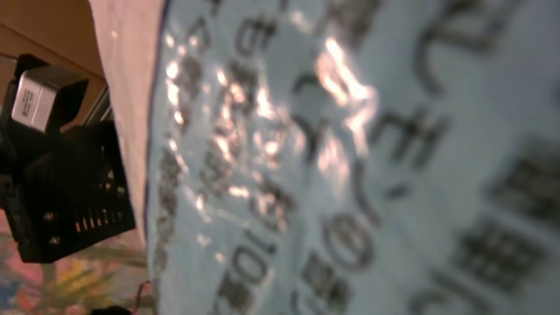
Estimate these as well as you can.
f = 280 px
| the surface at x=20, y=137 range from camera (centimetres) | 21.1 |
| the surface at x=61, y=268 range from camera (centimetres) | 106.5 |
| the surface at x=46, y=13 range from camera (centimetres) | 62.5 |
